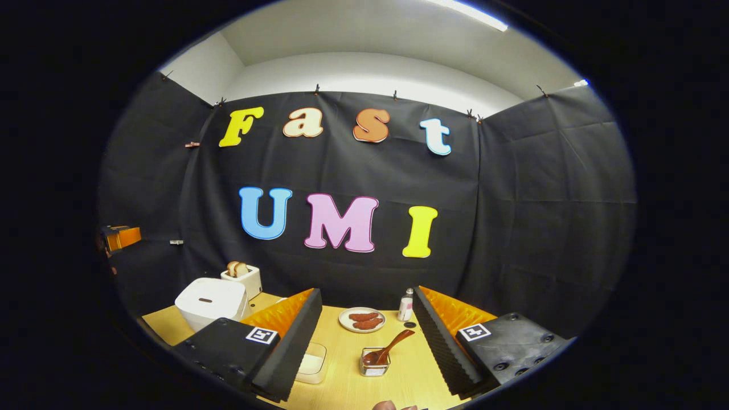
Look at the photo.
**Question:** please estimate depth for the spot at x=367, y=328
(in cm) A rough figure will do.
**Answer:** 57 cm

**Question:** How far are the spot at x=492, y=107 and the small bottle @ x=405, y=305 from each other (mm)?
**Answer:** 1790 mm

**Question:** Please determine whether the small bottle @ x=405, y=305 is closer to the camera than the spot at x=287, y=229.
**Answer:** Yes

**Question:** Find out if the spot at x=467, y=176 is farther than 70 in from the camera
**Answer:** No

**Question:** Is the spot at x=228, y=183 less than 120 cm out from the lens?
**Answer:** Yes

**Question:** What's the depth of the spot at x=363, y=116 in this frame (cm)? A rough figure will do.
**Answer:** 91 cm

